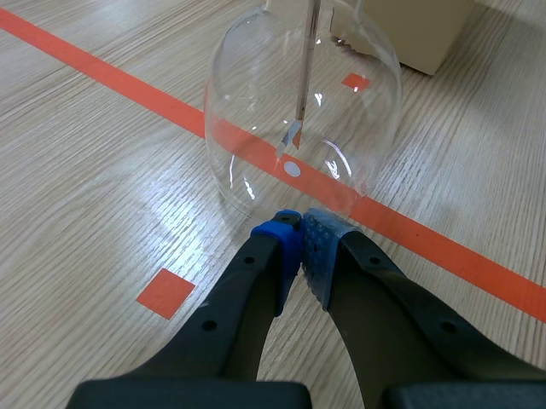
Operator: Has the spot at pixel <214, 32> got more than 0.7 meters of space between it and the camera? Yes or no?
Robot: No
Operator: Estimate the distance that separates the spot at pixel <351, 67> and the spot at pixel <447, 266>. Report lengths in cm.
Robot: Around 17.5 centimeters
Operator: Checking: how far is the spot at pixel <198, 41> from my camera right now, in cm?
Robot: Around 28.3 centimeters
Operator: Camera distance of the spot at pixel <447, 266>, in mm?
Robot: Around 178 millimeters
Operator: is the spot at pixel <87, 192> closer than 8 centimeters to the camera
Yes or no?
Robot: No
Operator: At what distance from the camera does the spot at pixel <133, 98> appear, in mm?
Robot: Around 238 millimeters
